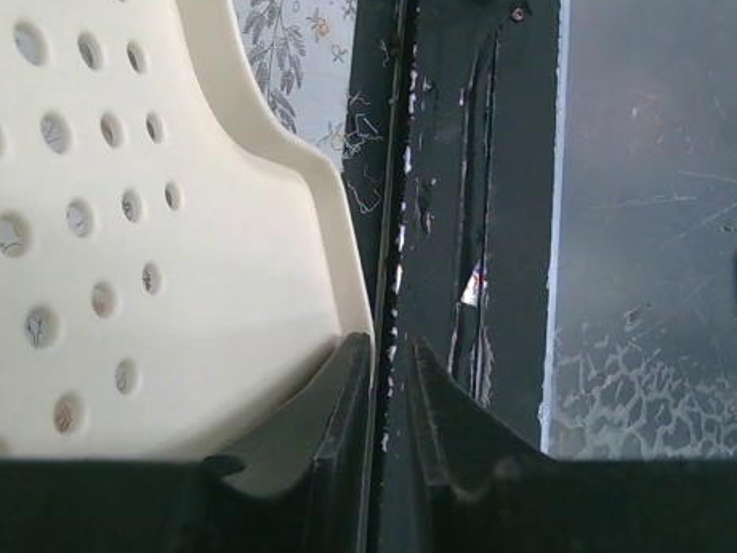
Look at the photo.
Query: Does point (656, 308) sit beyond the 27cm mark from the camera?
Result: yep
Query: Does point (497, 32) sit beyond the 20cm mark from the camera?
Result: yep
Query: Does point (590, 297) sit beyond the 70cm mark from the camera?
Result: nope
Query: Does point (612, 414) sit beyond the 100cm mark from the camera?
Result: nope
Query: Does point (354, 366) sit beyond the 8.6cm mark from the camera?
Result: yep
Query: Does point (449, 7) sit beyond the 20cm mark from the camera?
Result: yep
